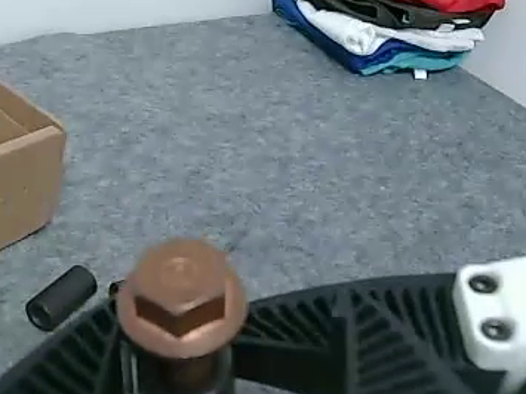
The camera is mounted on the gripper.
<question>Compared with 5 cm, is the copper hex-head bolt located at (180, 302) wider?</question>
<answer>No.</answer>
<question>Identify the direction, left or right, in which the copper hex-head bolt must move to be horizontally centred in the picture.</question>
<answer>Right.</answer>
